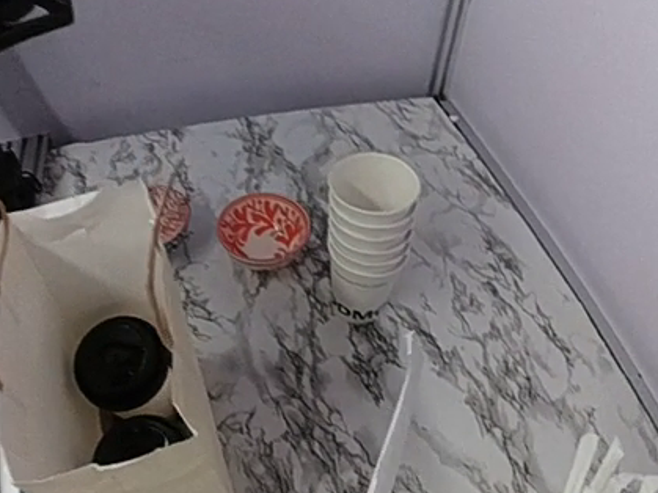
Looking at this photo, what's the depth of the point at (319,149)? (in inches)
33.6in
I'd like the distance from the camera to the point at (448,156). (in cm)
87.1cm
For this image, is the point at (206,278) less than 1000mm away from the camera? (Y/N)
Y
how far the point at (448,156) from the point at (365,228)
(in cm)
42.5cm
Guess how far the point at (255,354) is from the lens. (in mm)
603mm
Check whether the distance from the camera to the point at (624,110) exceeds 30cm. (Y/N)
Y
